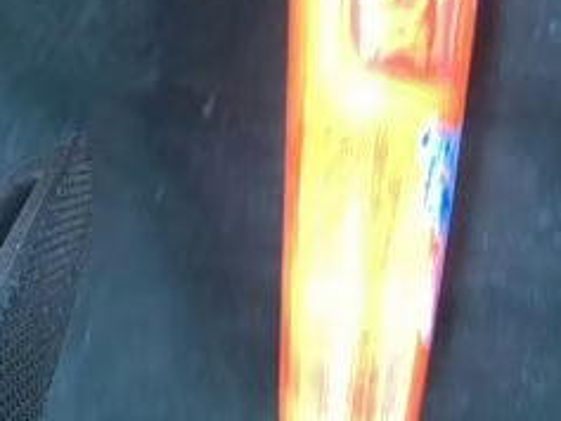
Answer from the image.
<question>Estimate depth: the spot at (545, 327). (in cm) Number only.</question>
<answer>15.7</answer>
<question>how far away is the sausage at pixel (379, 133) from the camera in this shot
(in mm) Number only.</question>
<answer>114</answer>
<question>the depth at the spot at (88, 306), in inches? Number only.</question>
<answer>6.2</answer>
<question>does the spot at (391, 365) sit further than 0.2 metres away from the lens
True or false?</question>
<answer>False</answer>
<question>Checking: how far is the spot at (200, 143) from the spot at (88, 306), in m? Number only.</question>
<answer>0.043</answer>
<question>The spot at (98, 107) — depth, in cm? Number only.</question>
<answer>13.9</answer>
